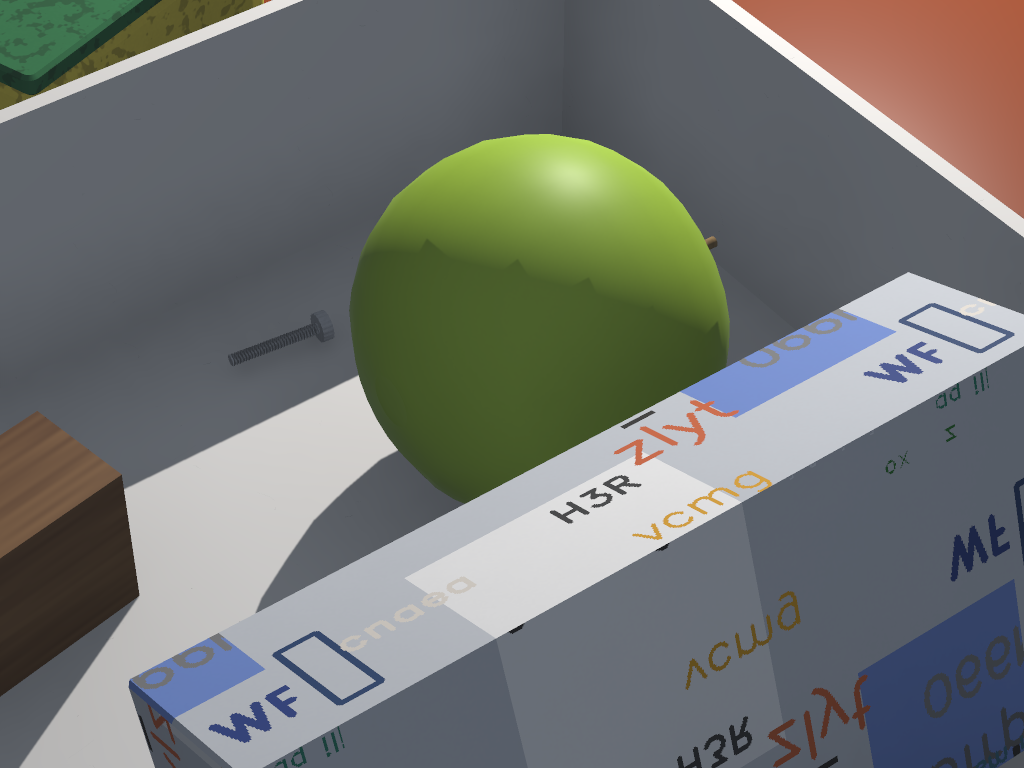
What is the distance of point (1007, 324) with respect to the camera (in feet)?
1.546

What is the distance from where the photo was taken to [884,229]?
55.5 centimetres

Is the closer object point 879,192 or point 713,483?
point 713,483

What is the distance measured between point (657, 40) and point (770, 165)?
0.142ft

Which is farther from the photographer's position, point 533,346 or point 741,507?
point 533,346

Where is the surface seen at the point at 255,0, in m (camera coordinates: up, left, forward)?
(0.102, 0.068, 0.679)

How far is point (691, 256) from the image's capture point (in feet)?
1.704

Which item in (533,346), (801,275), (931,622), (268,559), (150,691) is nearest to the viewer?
(150,691)

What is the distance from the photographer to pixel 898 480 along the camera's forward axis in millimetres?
454

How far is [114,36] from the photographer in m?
0.635

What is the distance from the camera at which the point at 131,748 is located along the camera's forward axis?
512 mm

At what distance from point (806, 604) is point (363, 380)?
127 millimetres

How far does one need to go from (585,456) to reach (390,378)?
7.4 centimetres

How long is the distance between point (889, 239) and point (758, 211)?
0.047 m

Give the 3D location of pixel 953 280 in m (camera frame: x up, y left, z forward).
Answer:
(0.022, -0.094, 0.542)

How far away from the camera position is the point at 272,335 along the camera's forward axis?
0.600m

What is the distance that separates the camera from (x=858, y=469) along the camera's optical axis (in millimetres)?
448

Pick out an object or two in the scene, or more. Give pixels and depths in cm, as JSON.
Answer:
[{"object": "bolt", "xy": [315, 328], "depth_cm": 59.5}]
